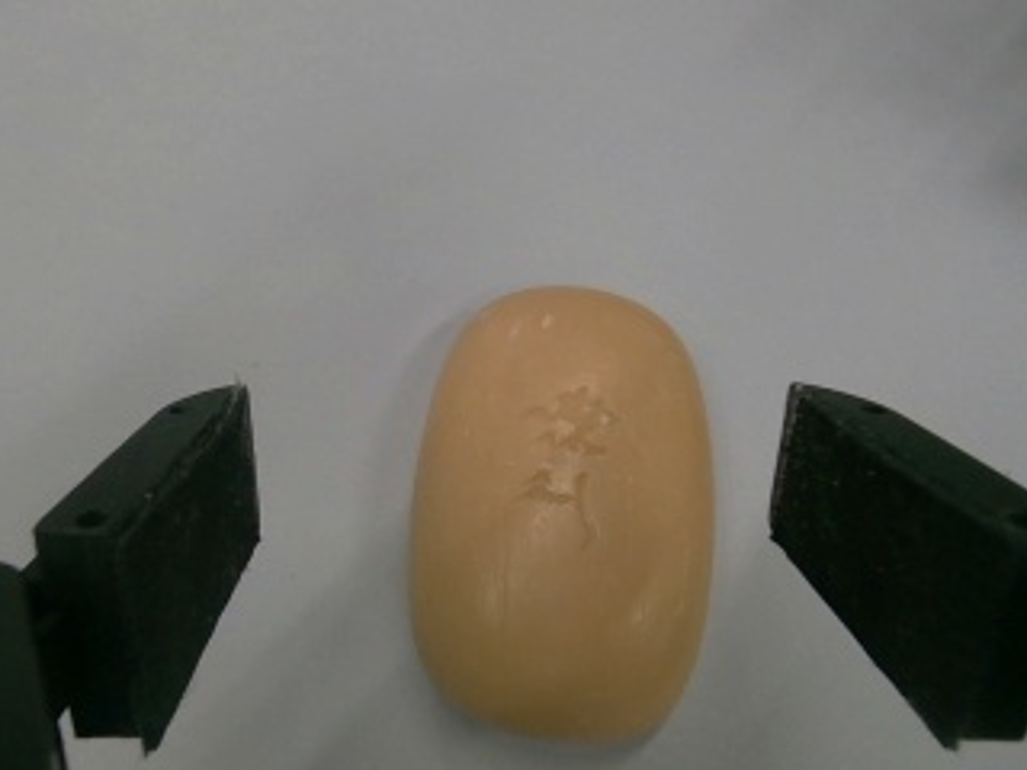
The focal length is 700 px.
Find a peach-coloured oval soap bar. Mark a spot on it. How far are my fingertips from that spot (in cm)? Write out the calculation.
Where the fingertips would meet: at (499, 431), depth ~ 11.4 cm
Peach-coloured oval soap bar: at (566, 479), depth ~ 12.7 cm
Forward = object depth - fingertip depth = 12.7 - 11.4 = 1.3 cm
Right of the fingertips ~ 1.3 cm
Down from the fingertips ~ 1.0 cm
Total distance = sqrt(forward**2 + right**2 + down**2) = sqrt(1.3**2 + 1.3**2 + 1.0**2) = 2.1 cm
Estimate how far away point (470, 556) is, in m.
0.124
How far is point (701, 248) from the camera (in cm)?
17.9
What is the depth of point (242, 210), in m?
0.191
